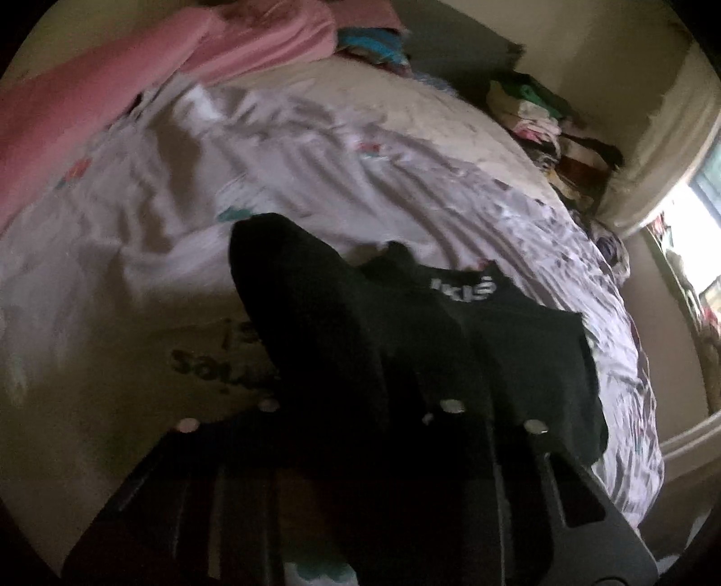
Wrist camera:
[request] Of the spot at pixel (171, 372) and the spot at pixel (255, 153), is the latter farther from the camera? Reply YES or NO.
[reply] YES
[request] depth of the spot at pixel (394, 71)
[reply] 109.1 centimeters
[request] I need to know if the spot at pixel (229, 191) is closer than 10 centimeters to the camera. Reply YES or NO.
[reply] NO
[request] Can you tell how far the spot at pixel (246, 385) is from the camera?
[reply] 15.9 centimeters
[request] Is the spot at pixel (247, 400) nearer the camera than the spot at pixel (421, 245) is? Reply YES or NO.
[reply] YES
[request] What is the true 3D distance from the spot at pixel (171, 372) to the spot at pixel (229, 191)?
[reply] 16.7 centimeters
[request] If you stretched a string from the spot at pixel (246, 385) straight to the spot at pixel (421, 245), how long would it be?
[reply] 22.1 centimeters
